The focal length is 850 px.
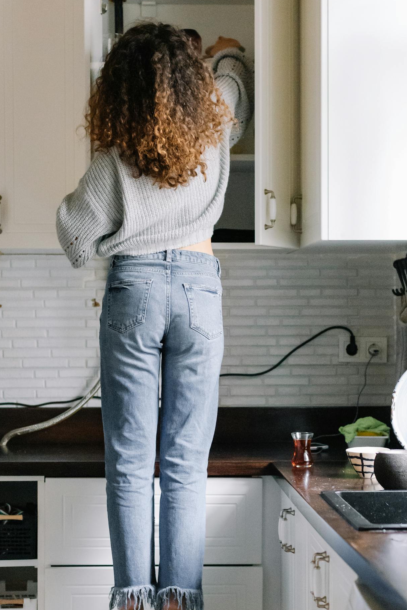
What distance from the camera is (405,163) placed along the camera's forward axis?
2423mm

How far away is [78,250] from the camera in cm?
229

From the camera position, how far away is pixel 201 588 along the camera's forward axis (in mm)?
2236

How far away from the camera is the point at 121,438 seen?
2.16 metres

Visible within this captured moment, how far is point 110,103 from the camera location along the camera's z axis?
2.24 metres

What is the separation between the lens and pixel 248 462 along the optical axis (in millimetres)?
2557

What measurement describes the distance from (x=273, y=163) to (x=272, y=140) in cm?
7

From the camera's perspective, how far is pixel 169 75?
221 centimetres

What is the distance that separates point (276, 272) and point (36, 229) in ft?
2.89

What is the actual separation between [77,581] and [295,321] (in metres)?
1.21

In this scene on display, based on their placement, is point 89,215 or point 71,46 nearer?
point 89,215

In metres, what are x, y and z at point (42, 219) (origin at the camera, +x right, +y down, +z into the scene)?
(-0.52, -0.27, 2.75)

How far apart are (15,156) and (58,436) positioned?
97cm

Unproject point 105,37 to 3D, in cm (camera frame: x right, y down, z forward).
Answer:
(-32, -88, 287)

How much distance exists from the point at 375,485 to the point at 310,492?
18 centimetres

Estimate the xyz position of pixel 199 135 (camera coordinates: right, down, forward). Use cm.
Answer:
(-1, -43, 222)

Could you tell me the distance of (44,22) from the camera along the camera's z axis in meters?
2.77

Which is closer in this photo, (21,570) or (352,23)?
(352,23)

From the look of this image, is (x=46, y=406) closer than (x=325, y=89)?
No

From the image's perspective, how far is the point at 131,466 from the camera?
7.11 feet

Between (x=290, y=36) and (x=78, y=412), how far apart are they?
1435 millimetres
